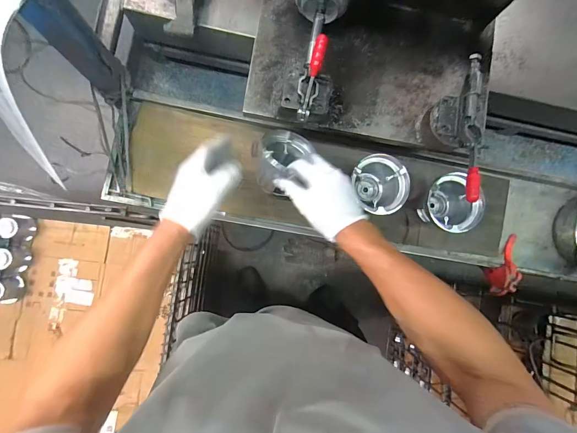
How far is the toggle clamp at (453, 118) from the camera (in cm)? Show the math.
Endpoints: (471, 54), (471, 203)
Real span ≈ 18.6 cm
Apparent span = 203 - 54 = 149 px
Focal length ≈ 310 px
Depth = focal length × real span / apparent span = 310 × 18.6 / 149 = 38.7 cm
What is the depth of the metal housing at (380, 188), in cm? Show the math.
Endpoints: (380, 153), (380, 215)
Real span ≈ 10.6 cm
Apparent span = 215 - 153 = 62 px
Depth = focal length × real span / apparent span = 310 × 10.6 / 62 = 53.0 cm
